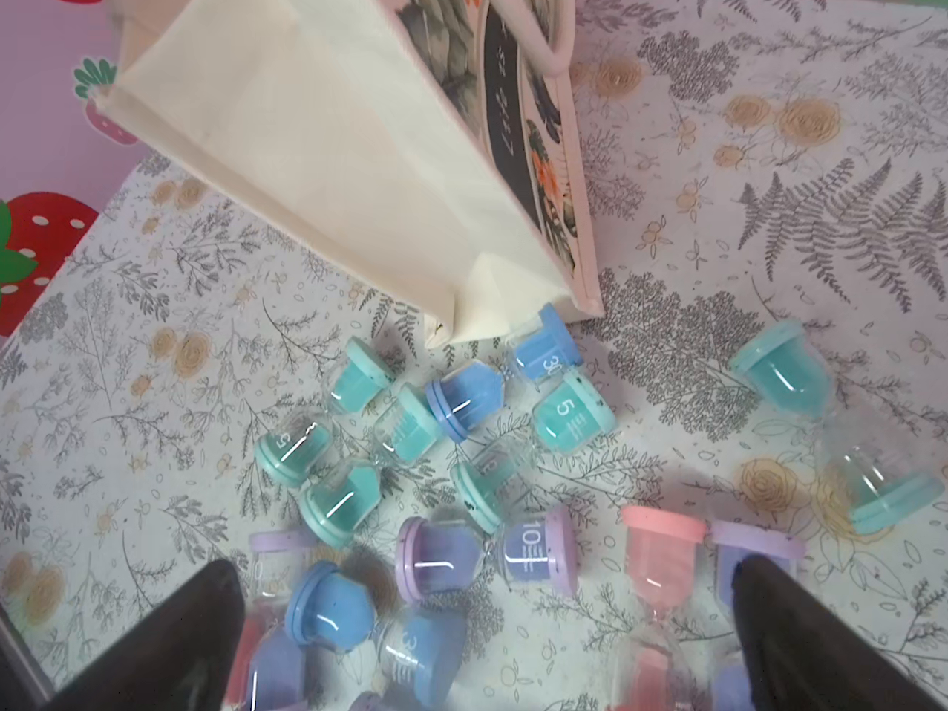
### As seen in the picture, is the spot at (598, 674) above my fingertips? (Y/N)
N.

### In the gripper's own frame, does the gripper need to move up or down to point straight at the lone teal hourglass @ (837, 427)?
Go down.

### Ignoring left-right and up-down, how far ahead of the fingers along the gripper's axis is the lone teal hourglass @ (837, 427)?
About 16.3 centimeters along the axis.

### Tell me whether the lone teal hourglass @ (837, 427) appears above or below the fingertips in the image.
In the image, the lone teal hourglass @ (837, 427) is above the fingertips.

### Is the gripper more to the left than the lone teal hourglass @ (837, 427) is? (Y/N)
Y.

